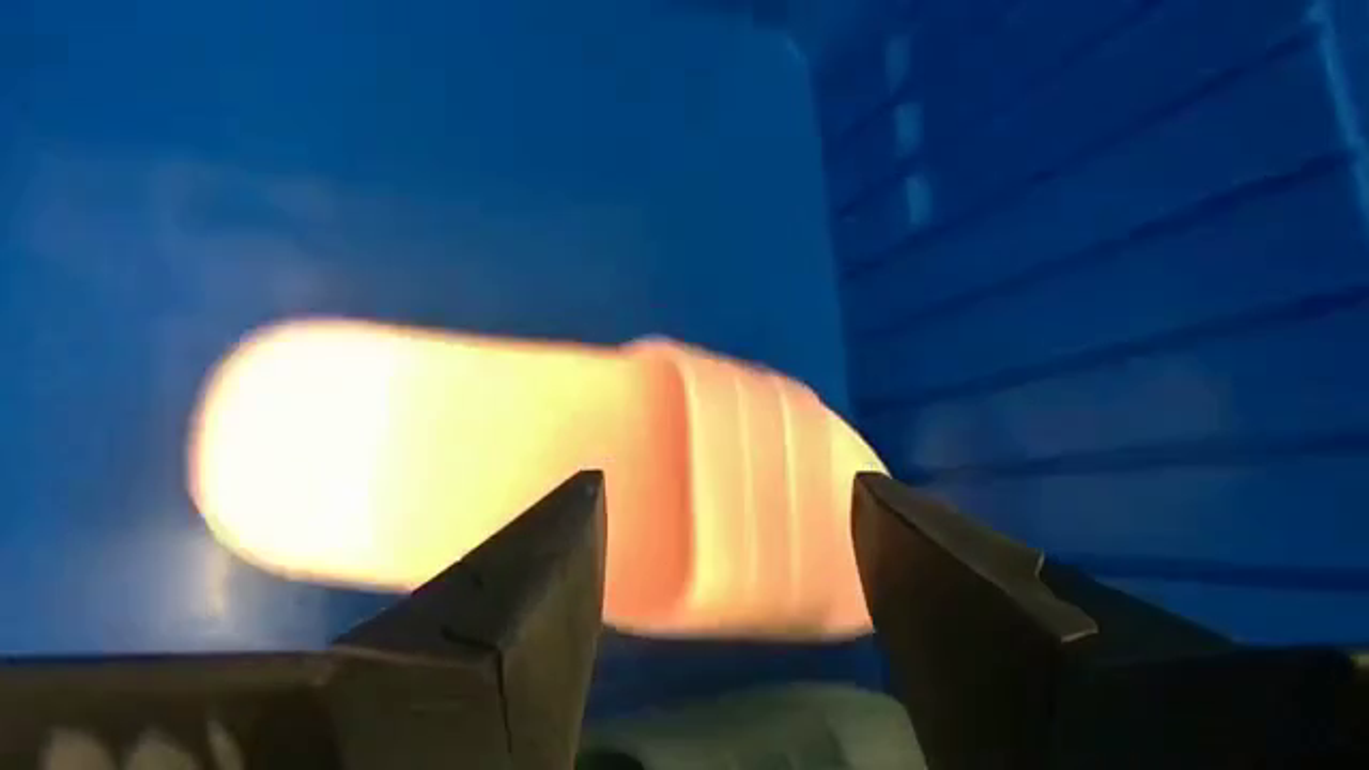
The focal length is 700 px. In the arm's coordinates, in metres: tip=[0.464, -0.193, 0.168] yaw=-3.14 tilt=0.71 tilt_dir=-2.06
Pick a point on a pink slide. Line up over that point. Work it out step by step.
Pink slide: at (514, 460)
Where the gripper would land: (549, 530)
Error right in the image: about -0.016 m
Error up in the image: about 0.021 m
Image right, in the arm's axes = (cos(yaw), sin(yaw)) = (cos(-3.14), sin(-3.14)) = (-1.000, -0.002)
Image up, in the arm's axes = (-sin(yaw), cos(yaw)) = (0.002, -1.000)
Move = error right * image right + error up * image up = -0.016 * (-1.000, -0.002) + 0.021 * (0.002, -1.000) = (0.016, -0.021) m
Goal = tip + move = (0.464, -0.193) + (0.016, -0.021) = (0.480, -0.214) m
Length of the move = sqrt(0.016^2 + (-0.021)^2) = 0.026 m
Lined up before the move (within 0.02 m)? 0.026 >= 0.02, so no
